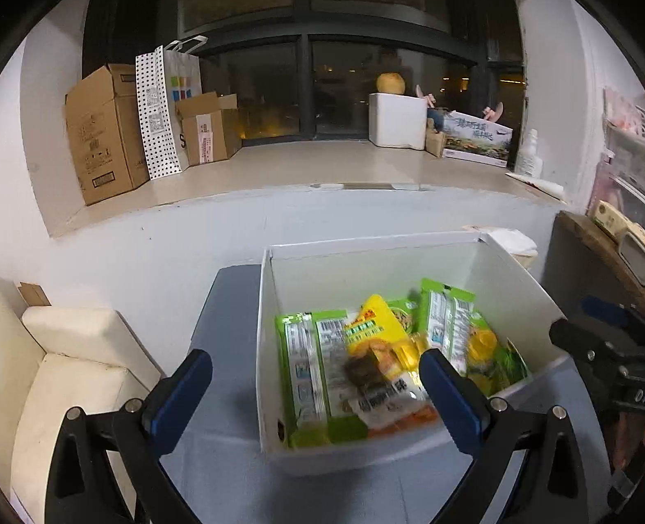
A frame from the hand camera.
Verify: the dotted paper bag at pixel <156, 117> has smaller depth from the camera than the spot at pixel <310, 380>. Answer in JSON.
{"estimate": false}

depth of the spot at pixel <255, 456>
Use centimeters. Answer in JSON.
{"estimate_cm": 18.2}

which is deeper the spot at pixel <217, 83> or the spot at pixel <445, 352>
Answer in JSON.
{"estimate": "spot at pixel <217, 83>"}

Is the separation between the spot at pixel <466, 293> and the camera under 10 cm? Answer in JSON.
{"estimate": false}

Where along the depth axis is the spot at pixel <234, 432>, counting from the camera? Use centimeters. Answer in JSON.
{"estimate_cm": 20.1}

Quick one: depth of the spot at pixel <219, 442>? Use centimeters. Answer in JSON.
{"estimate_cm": 19.0}

